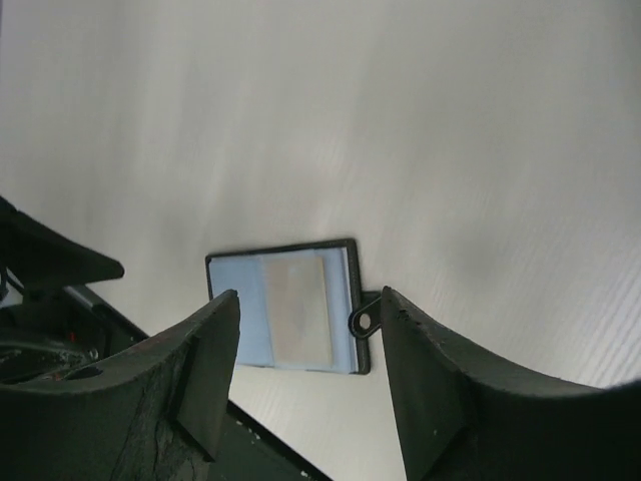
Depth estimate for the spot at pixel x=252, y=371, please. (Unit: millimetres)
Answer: Somewhere near 358mm.
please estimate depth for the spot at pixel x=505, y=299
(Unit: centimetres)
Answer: Roughly 24.5cm from the viewpoint.
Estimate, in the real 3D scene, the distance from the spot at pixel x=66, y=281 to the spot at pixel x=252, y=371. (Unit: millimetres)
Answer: Looks like 170mm.
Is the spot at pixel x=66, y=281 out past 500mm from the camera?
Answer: no
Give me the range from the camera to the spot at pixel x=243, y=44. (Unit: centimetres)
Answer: Estimated at 33.1cm.
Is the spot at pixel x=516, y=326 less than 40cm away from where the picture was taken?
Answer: yes
